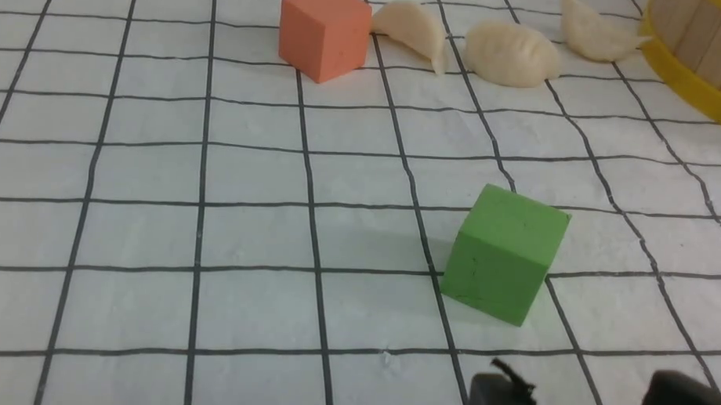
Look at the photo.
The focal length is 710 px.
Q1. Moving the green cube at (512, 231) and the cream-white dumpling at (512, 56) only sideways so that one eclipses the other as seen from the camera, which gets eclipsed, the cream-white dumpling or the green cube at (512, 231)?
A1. the cream-white dumpling

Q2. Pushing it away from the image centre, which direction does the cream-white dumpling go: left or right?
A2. right

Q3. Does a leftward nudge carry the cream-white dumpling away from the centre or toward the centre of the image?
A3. toward the centre

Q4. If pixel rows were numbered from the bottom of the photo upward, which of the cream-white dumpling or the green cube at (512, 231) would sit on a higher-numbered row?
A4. the cream-white dumpling

